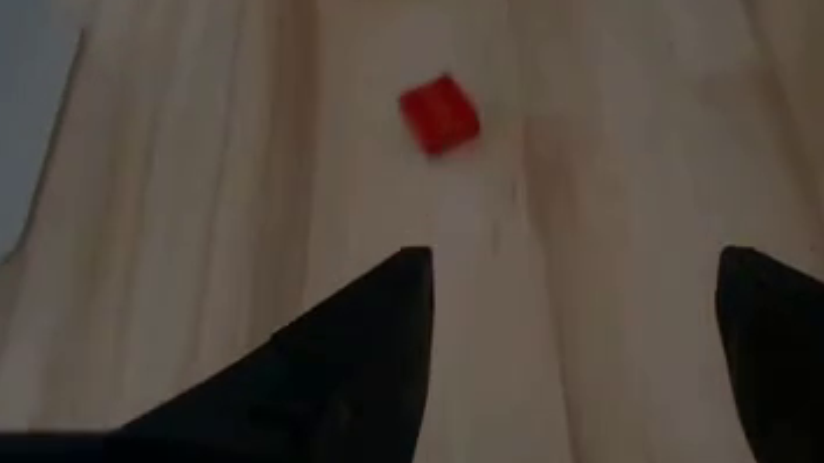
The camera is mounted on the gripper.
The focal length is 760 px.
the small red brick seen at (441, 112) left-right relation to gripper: left
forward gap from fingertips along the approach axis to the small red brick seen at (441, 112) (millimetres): 270
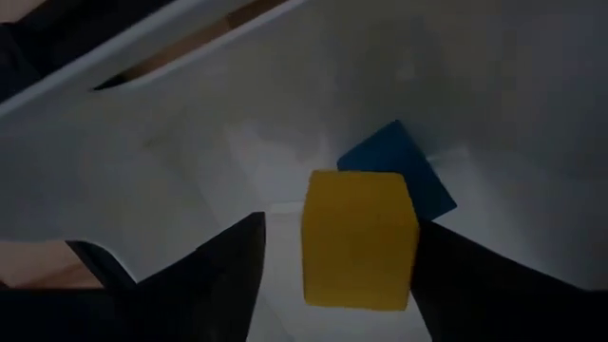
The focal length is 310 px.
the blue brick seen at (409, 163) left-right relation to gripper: right
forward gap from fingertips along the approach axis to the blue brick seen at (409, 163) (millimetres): 9
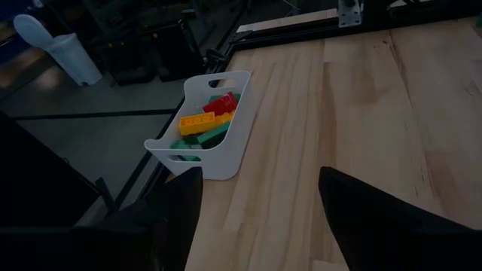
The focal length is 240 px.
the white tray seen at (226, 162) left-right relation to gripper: left
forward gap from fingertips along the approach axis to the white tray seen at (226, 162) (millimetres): 233
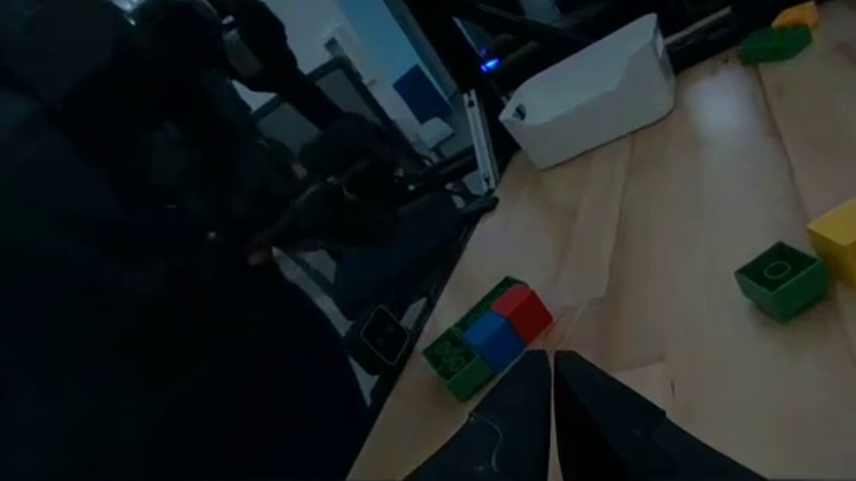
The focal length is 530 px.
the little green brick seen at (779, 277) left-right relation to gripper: right
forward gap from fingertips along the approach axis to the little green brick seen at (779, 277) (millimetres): 161
